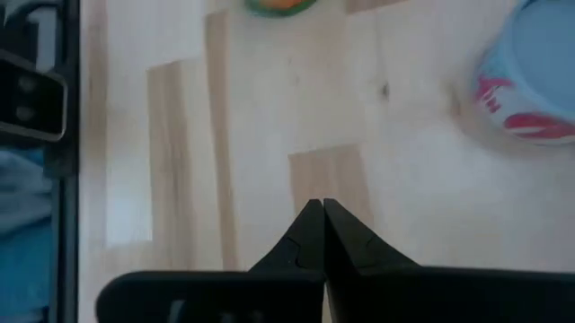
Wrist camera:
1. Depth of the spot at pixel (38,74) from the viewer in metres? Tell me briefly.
The depth is 0.179 m.
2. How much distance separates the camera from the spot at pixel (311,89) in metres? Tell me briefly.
Close to 0.166 m.
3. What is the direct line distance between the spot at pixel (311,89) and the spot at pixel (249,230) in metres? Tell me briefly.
My estimate is 0.086 m.
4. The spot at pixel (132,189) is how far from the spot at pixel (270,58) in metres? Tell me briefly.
It comes to 0.120 m.
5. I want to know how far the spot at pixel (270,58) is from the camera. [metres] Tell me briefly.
About 0.176 m.
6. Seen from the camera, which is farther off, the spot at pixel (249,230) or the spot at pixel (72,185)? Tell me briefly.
The more distant is the spot at pixel (72,185).
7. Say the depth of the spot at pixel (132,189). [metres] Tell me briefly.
Close to 0.186 m.
